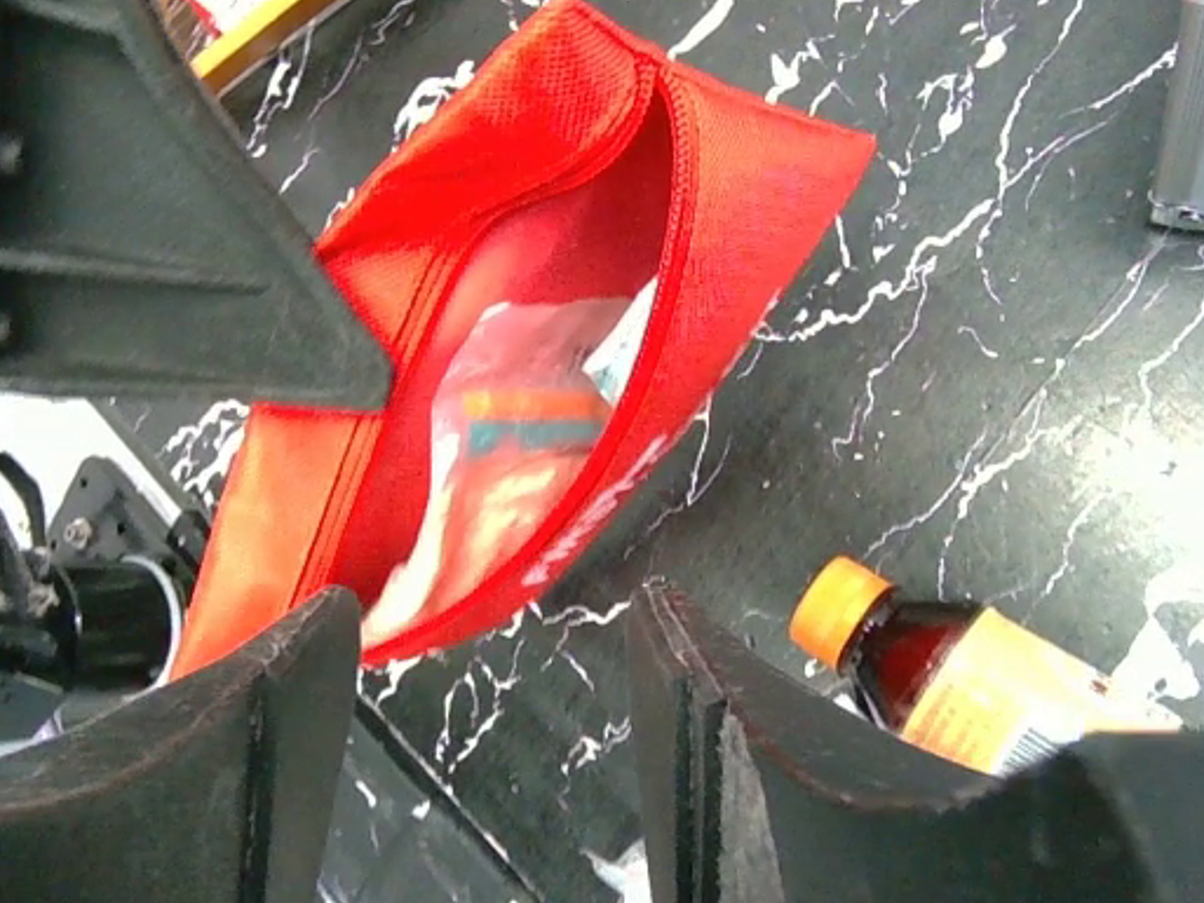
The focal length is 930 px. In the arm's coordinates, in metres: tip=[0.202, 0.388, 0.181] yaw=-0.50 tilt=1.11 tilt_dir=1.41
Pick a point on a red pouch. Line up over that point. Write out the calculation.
Red pouch: at (594, 167)
Going straight down, the gripper lands at: (790, 611)
Gap right in the picture ≈ 0.012 m, after correcting for the viewing angle (in raw pixels, the point is left of the landing spot)
Gap up in the picture ≈ 0.077 m
Picture right, in the arm's axes = (cos(yaw), sin(yaw)) = (cos(-0.50), sin(-0.50)) = (0.878, -0.479)
Picture up, in the arm's axes = (-sin(yaw), cos(yaw)) = (0.479, 0.878)
Move = gap right * picture right + gap up * picture up = 0.012 * (0.878, -0.479) + 0.077 * (0.479, 0.878) = (0.047, 0.062) m
New position = tip + move = (0.202, 0.388) + (0.047, 0.062) = (0.249, 0.450) m
Distance to move = sqrt(0.047^2 + 0.062^2) = 0.078 m
Lined up before the move (within 0.02 m)? 0.078 >= 0.02, so no
